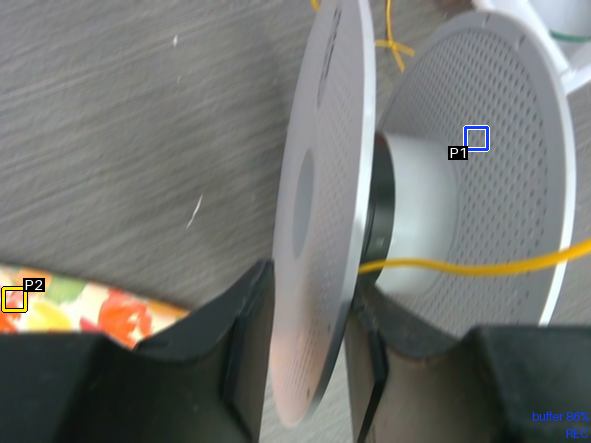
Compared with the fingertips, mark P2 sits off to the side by 0.183 m to the left.
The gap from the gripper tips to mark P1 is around 0.084 m.
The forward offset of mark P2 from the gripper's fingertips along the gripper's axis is 0.040 m.
